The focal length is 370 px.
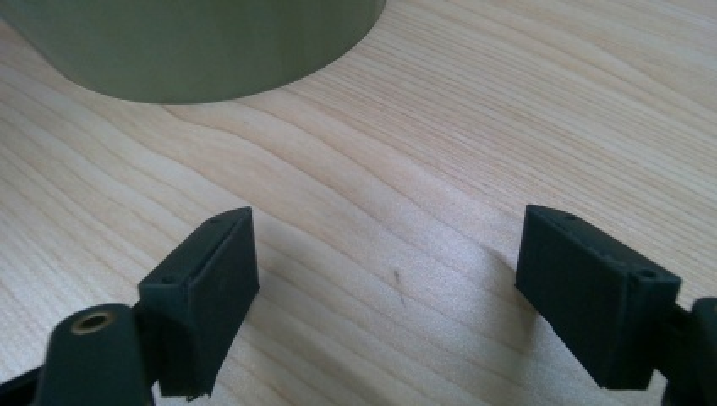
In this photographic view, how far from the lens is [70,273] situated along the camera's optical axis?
10.4 centimetres

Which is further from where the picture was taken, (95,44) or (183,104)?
(183,104)

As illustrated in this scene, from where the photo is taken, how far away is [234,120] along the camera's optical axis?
132 millimetres

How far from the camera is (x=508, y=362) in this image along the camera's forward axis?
0.093 meters

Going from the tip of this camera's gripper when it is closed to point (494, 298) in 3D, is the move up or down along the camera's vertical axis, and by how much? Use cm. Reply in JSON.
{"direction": "down", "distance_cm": 2.0}

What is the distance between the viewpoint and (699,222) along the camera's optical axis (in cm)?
11.2

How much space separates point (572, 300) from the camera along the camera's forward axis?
7.1cm

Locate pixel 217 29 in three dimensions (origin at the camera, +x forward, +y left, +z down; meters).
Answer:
(0.112, 0.043, -0.053)

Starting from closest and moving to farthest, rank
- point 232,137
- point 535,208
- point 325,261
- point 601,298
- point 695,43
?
point 601,298
point 535,208
point 325,261
point 232,137
point 695,43

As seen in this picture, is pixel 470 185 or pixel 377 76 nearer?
pixel 470 185

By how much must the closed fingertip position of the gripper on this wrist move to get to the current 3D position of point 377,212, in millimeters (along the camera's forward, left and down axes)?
(1, 3, -4)

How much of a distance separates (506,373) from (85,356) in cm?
8.8

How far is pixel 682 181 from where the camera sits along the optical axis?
119 millimetres

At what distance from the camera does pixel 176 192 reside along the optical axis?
0.117 m

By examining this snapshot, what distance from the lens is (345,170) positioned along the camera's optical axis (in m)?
0.121

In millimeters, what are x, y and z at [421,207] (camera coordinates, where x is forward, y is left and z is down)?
(115, -20, 1)

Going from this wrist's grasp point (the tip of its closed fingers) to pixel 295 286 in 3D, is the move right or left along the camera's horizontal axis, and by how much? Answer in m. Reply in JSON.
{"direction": "left", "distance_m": 0.026}

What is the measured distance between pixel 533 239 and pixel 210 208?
9.1 centimetres

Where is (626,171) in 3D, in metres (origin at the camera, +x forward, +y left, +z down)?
(0.121, -0.089, -0.010)

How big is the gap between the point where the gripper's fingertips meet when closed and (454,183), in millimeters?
26

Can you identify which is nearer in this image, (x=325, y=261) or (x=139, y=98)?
(x=325, y=261)

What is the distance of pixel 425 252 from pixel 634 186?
0.074 meters

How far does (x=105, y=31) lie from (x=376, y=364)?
0.122 m

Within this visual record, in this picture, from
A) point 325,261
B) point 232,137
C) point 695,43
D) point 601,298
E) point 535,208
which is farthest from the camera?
point 695,43

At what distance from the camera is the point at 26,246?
0.108 meters

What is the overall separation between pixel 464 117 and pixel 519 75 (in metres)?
0.033

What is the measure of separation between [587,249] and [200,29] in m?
0.117
